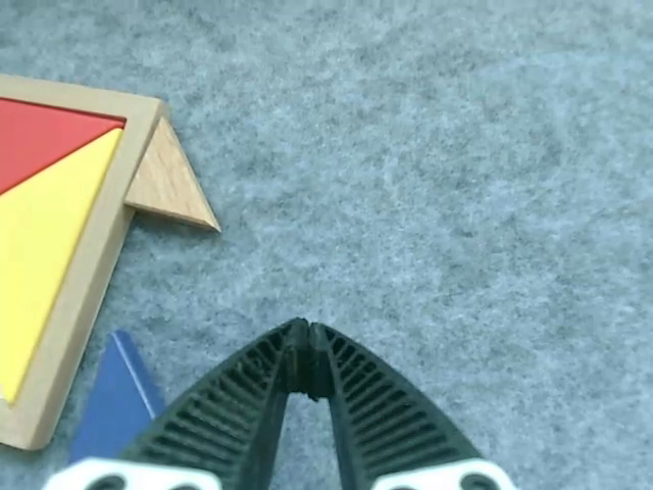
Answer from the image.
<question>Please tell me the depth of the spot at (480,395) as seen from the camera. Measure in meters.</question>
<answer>Roughly 0.135 m.</answer>
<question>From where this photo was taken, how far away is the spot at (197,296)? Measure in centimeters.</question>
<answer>15.3 cm, roughly.</answer>
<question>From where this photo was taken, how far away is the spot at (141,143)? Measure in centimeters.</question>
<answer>Roughly 16.1 cm.</answer>
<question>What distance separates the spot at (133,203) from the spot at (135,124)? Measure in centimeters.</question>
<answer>roughly 3.1 cm</answer>
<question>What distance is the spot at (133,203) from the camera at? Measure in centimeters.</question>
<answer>It's about 15.5 cm away.</answer>
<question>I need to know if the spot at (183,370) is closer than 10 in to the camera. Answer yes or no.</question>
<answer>yes</answer>
